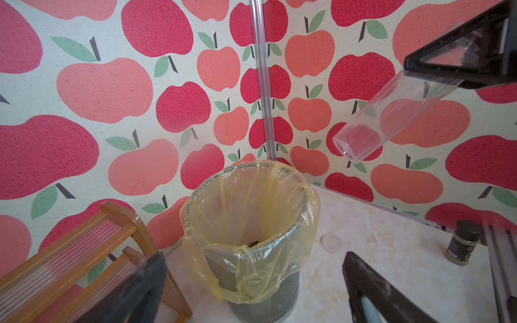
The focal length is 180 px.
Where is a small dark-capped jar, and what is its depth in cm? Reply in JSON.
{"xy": [469, 231], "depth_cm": 39.9}
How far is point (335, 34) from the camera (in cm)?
56.3
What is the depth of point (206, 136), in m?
0.66
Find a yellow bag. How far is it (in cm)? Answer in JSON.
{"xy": [257, 202], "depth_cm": 47.6}
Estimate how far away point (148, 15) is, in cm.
46.6
